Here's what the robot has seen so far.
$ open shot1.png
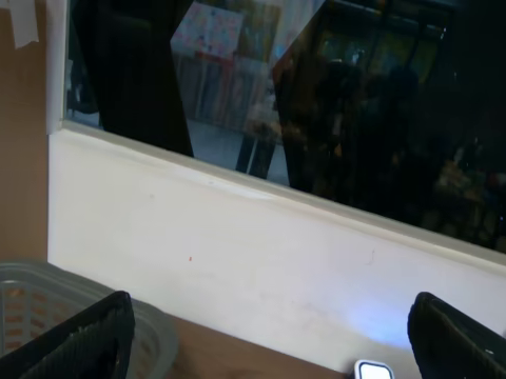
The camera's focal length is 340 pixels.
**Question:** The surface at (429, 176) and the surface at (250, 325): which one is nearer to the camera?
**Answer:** The surface at (429, 176).

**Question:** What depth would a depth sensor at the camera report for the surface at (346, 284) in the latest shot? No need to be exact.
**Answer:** About 0.70 m.

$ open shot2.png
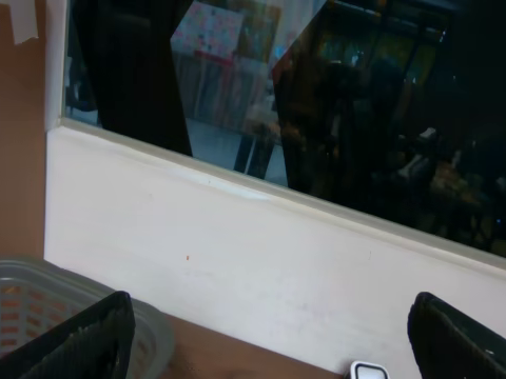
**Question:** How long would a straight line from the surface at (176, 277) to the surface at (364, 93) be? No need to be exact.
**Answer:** About 0.55 m.

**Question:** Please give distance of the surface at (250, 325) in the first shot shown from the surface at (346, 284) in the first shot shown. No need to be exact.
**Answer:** About 0.25 m.

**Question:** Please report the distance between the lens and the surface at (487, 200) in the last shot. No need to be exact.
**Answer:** About 0.63 m.

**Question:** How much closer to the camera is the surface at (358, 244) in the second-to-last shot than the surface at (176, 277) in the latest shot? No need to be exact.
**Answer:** 0.12 m.

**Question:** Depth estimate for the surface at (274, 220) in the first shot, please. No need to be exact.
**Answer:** About 0.68 m.

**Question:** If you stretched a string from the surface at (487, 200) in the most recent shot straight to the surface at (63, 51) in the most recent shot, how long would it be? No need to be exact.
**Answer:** About 0.87 m.

